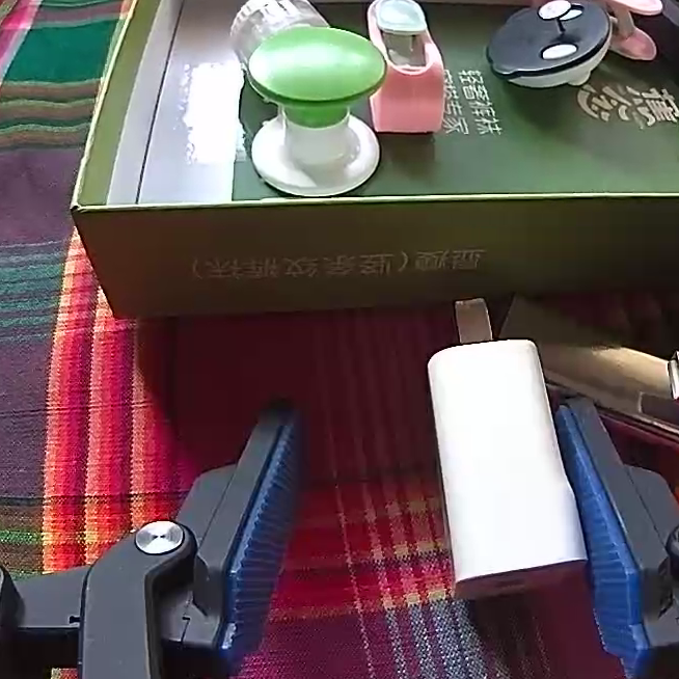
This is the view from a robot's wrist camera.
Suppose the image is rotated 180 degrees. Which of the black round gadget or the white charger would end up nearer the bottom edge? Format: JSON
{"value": "the black round gadget"}
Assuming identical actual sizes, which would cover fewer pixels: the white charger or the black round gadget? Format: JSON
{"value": "the black round gadget"}
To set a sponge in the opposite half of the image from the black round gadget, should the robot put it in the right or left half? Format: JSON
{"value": "left"}
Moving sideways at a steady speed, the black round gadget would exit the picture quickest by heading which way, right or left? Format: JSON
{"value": "right"}
